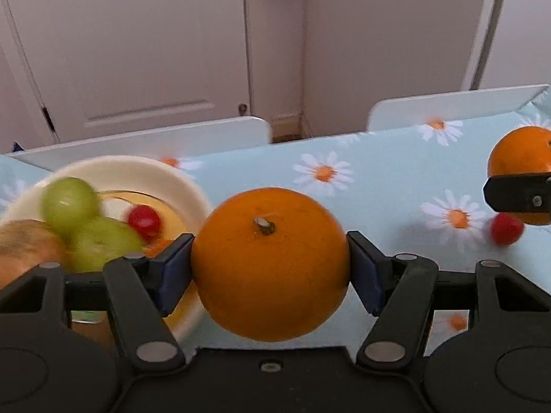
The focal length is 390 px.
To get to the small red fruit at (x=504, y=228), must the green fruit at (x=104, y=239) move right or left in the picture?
Right.
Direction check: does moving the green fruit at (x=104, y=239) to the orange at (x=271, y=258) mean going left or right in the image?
Right.
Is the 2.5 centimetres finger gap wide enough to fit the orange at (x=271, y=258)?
No.
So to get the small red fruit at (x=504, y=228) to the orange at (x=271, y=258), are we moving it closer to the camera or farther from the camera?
Closer.
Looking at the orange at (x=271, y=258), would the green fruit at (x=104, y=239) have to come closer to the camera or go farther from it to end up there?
Closer.
